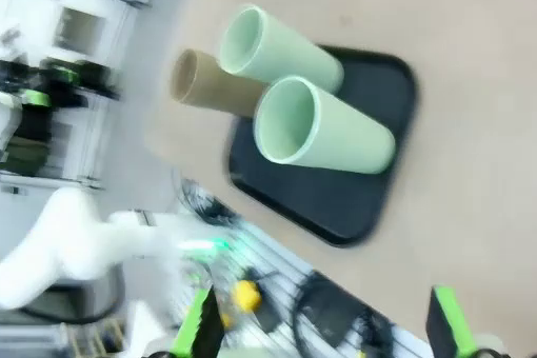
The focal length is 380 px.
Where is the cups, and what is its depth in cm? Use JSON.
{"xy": [323, 132], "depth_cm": 35.1}
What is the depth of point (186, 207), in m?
0.99
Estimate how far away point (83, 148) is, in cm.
360.9
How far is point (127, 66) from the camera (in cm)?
355.2
